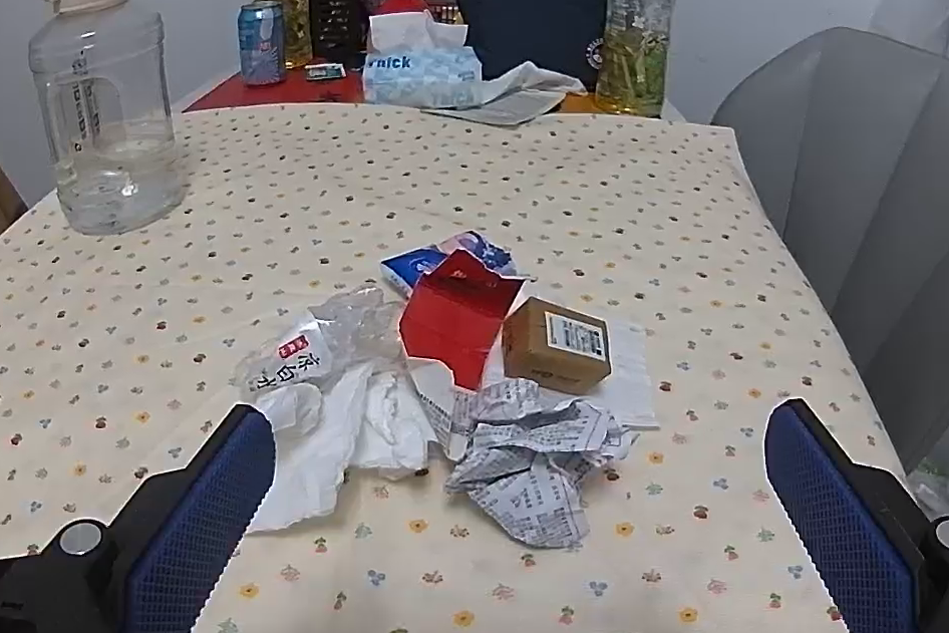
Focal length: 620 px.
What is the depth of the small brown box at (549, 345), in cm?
30.1
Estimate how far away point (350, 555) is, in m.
0.227
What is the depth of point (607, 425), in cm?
23.7
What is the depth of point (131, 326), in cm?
33.8
